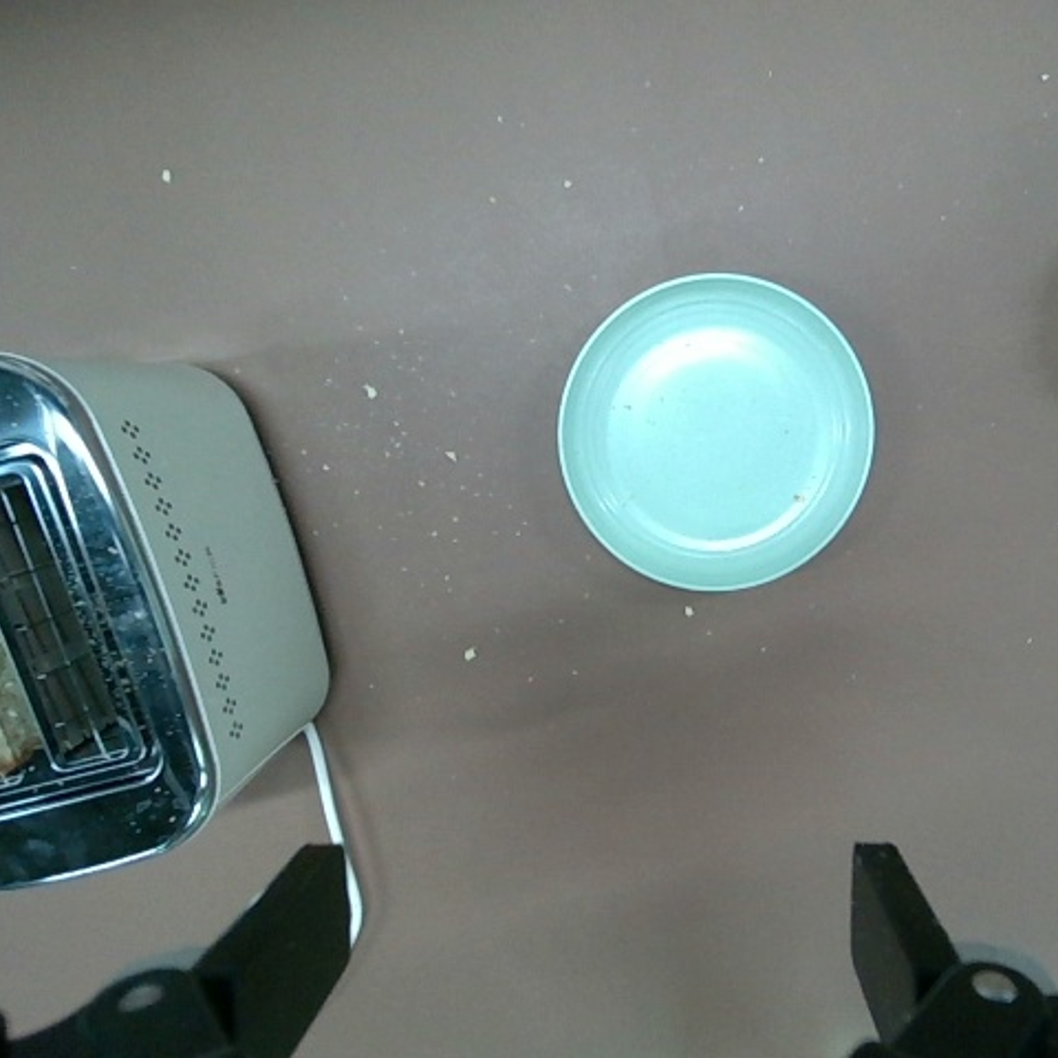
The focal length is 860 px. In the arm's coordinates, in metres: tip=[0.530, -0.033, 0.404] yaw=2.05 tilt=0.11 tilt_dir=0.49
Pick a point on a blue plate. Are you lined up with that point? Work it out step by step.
Blue plate: pixel (717, 424)
Going straight down, the gripper lands at: (640, 512)
Gap right in the image ≈ 0.051 m
Gap up in the image ≈ 0.056 m
Image right, in the arm's axes = (cos(yaw), sin(yaw)) = (cos(2.05), sin(2.05)) = (-0.461, 0.887)
Image up, in the arm's axes = (-sin(yaw), cos(yaw)) = (-0.887, -0.461)
Move = gap right * image right + gap up * image up = 0.051 * (-0.461, 0.887) + 0.056 * (-0.887, -0.461) = (-0.073, 0.019) m
New position = tip + move = (0.530, -0.033) + (-0.073, 0.019) = (0.457, -0.014) m
Distance to move = sqrt((-0.073)^2 + 0.019^2) = 0.075 m
Lined up (within 0.02 m)? 0.075 >= 0.02, so no
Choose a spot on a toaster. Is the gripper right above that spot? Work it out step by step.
Toaster: pixel (133, 638)
Going straight down, the gripper lands at: (640, 512)
Gap right in the image ≈ -0.230 m
Gap up in the image ≈ -0.024 m
Image right, in the arm's axes = (cos(yaw), sin(yaw)) = (cos(2.05), sin(2.05)) = (-0.461, 0.887)
Image up, in the arm's axes = (-sin(yaw), cos(yaw)) = (-0.887, -0.461)
Move = gap right * image right + gap up * image up = -0.230 * (-0.461, 0.887) + (-0.024) * (-0.887, -0.461) = (0.127, -0.193) m
New position = tip + move = (0.530, -0.033) + (0.127, -0.193) = (0.657, -0.226) m
Distance to move = sqrt(0.127^2 + (-0.193)^2) = 0.231 m
Lined up (within 0.02 m)? 0.231 >= 0.02, so no
